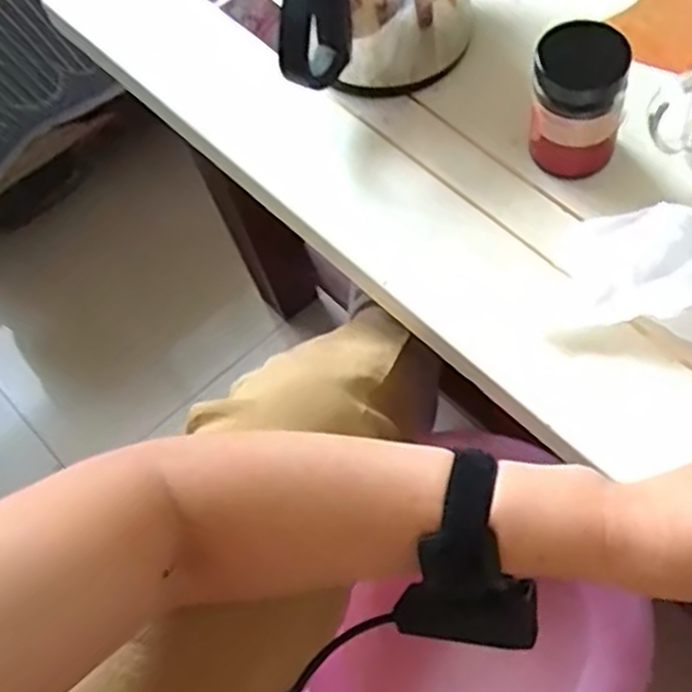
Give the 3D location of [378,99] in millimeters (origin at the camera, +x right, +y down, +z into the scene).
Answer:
(29, -180, 598)

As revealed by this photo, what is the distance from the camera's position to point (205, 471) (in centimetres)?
33.4

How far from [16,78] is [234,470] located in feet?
2.784

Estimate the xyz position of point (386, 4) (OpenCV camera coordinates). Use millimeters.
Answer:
(33, -235, 566)

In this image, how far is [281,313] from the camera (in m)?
1.083

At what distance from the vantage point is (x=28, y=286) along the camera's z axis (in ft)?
4.050

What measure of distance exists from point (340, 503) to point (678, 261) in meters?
0.264

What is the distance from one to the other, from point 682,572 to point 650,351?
18.5cm

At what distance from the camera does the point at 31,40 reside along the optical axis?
39.56 inches

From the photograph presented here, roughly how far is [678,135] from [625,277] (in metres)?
0.125

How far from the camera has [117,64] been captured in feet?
2.307

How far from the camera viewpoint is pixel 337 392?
444mm

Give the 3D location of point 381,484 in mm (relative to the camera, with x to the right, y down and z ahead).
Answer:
(18, 64, 344)

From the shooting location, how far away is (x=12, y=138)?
1.059 m

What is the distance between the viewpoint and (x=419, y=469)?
0.350m

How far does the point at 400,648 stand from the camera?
2.966 ft
